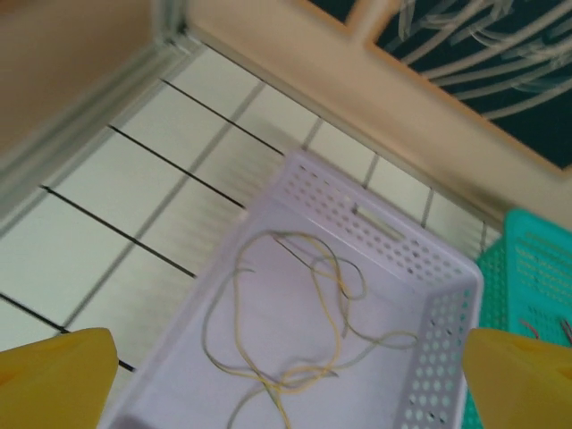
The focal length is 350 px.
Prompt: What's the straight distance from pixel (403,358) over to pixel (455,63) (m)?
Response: Around 0.356 m

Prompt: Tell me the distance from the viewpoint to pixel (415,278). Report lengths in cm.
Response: Around 43.2 cm

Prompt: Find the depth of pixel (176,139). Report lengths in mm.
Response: Around 426 mm

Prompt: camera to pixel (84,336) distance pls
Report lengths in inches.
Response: Around 3.3 in

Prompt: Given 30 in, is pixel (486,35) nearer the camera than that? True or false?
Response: True

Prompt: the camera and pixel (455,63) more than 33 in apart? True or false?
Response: False

